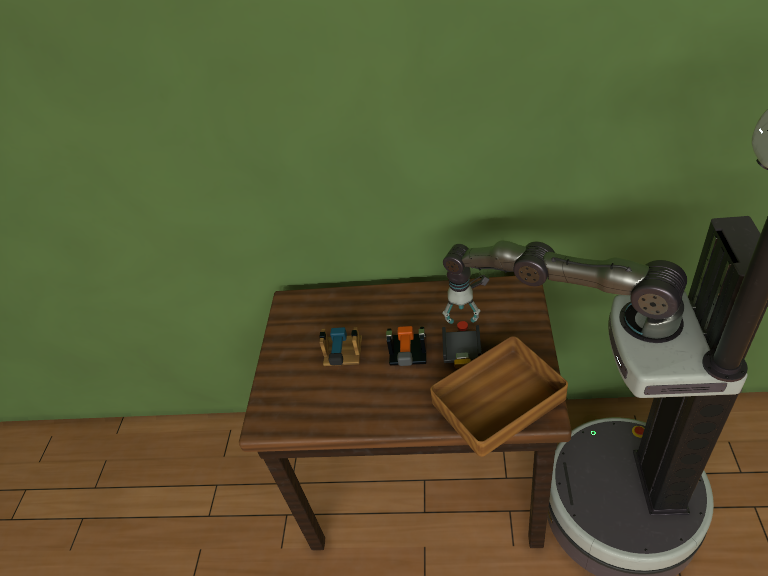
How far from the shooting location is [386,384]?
176.9 cm

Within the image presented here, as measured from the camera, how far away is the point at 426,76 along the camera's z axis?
159.9 cm

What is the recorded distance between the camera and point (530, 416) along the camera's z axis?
1.58 m

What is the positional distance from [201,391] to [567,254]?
162.8 centimetres

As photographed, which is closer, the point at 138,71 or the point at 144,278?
the point at 138,71

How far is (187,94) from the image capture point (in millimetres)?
1665

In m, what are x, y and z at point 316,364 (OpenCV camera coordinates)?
(-0.204, 0.231, 1.856)

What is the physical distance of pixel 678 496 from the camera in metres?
1.89

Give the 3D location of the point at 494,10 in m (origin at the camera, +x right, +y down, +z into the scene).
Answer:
(0.265, -0.665, 1.474)

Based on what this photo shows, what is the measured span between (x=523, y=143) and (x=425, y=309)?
1.926 feet

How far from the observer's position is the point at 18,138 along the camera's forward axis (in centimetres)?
178.8

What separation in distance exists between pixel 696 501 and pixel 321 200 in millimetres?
1530

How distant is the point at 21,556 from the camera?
2407 millimetres

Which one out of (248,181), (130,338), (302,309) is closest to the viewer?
(248,181)

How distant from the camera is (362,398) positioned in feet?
5.73

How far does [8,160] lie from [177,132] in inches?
21.64

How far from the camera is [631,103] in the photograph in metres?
1.63

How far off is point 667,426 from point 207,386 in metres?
1.79

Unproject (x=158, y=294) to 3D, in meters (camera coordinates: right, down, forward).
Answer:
(-0.818, 0.024, 2.233)

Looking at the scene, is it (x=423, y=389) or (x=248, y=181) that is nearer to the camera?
(x=423, y=389)

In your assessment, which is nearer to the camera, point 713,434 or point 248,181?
point 713,434

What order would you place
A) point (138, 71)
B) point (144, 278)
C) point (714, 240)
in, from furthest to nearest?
point (144, 278), point (138, 71), point (714, 240)

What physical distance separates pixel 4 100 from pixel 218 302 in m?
0.91
